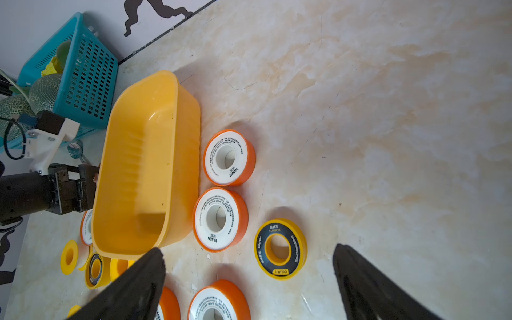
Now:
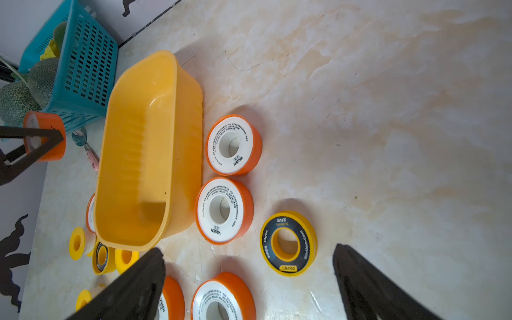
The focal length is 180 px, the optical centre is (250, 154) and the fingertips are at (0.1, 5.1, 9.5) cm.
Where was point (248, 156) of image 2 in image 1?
[243, 168]
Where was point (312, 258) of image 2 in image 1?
[302, 261]
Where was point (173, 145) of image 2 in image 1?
[173, 157]
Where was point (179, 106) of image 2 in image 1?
[179, 121]
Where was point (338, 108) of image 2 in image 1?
[323, 124]
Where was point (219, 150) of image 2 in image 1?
[216, 162]
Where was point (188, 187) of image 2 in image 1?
[186, 197]
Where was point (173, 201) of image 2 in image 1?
[172, 210]
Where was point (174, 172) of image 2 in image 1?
[174, 183]
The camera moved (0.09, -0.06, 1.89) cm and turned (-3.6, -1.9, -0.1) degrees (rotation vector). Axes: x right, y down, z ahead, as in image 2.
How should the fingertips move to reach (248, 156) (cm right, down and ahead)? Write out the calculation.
In image 1: (243, 168)
Lens distortion: small
Corrected for the turn = (243, 168) rotated by (3.6, 1.9, 0.1) degrees = (249, 157)
Shift in x = 249 − 248 = 1 px, too small to triangulate
Depth ≈ 20.8 cm
Right of the camera = (x − centre x) × depth / focal length = (248 − 250) × 20.8 / 180 = -0.2 cm
Down from the camera = (y − centre y) × depth / focal length = (156 − 154) × 20.8 / 180 = 0.2 cm
Offset = (right, down, depth) − fingertips = (-0.2, 0.2, 20.8) − (0.1, 5.1, 9.5) = (-0.3, -4.9, 11.3) cm
Would closing now pinch that exact spot? no
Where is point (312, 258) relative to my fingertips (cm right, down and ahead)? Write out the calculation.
In image 1: (302, 261)
Lens distortion: small
Corrected for the turn = (302, 261) rotated by (3.6, 1.9, 0.1) degrees = (306, 247)
Shift in y = 247 − 258 = -11 px
Pixels from centre = 247 − 154 = 93 px
Depth = (focal length × move down − pixels from centre × move ahead) / shift = (180 × (-0.06) − 93 × 1.89) / (-11) = (-10.8 − 175.77) / (-11) = -186.57 / (-11) = 17.0 cm
Right of the camera ≈ 5.9 cm
Down from the camera ≈ 9.1 cm
Offset = (right, down, depth) − fingertips = (5.9, 9.1, 17.0) − (0.1, 5.1, 9.5) = (5.8, 4.0, 7.5) cm
Would closing now pinch that exact spot? no
